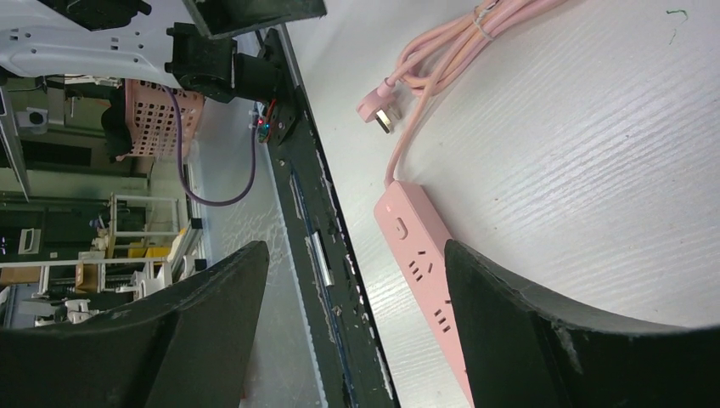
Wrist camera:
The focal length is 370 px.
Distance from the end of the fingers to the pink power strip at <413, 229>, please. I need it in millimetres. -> Around 145 millimetres
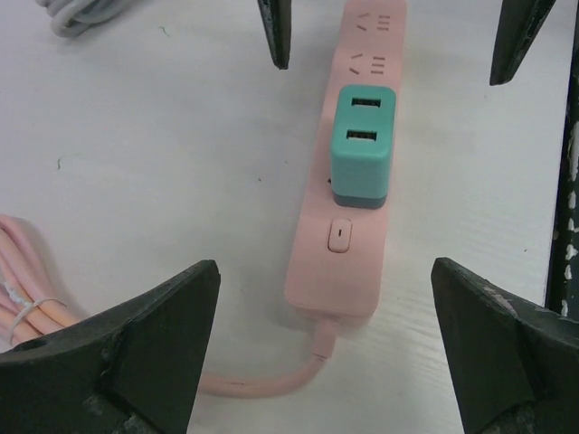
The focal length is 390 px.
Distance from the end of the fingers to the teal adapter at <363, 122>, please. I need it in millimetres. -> Around 63 millimetres
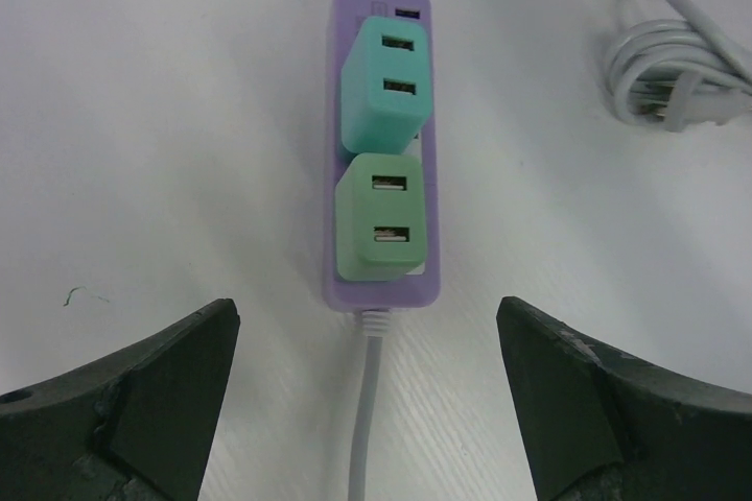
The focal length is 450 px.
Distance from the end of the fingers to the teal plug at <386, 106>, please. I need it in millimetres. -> Around 69 millimetres
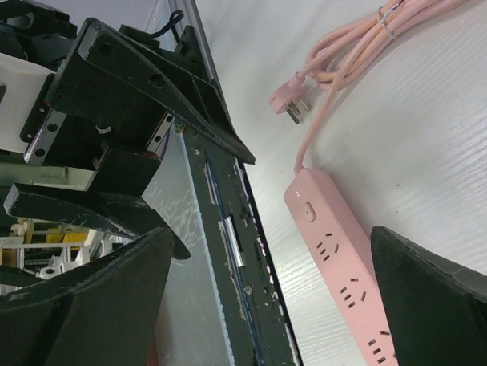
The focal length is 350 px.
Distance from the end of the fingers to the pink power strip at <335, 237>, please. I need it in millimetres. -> Around 140 millimetres
